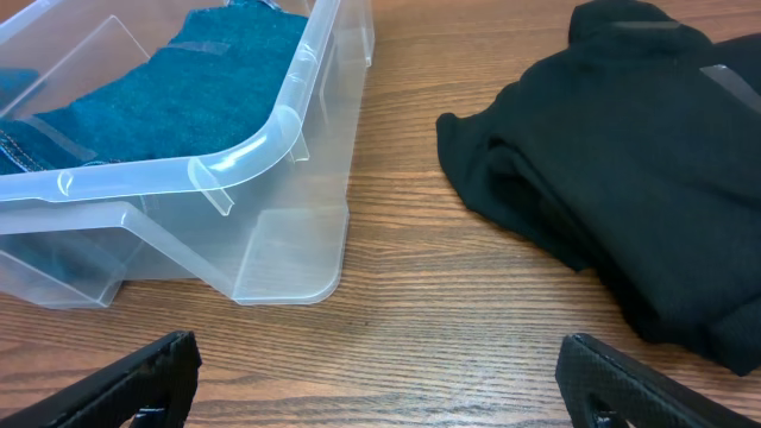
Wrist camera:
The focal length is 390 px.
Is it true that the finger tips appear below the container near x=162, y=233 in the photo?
Yes.
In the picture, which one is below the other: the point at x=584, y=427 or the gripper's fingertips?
The point at x=584, y=427.
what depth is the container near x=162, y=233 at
6.9 inches.
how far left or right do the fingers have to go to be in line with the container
3.9 inches to the left.
